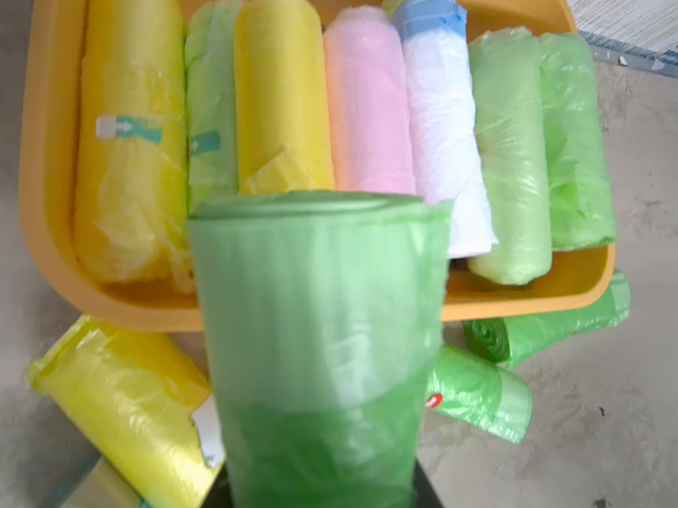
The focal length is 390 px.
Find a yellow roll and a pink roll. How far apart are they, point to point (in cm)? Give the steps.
Yellow roll: pixel (280, 53), depth ~ 17.3 cm
Pink roll: pixel (369, 121), depth ~ 18.7 cm
Gap in the image plane ~ 4.8 cm
Depth gap = 18.7 - 17.3 = 1.4 cm
Straight-line distance = sqrt(gap in the image plane**2 + depth gap**2) = sqrt(4.8**2 + 1.4**2) = 5.0 cm
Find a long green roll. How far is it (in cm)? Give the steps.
Position in the image: (583, 223)
Opposite edges: (564, 33), (585, 248)
Span in pixels = sqrt((585 - 564)**2 + (248 - 33)**2) = 216 px
Physical span ~ 13.4 cm
Distance = focal length * physical span / span in pixels = 390 * 13.4 / 216 = 24.2 cm
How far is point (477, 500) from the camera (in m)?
0.27
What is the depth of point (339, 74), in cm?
19.0
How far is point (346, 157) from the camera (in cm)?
18.4
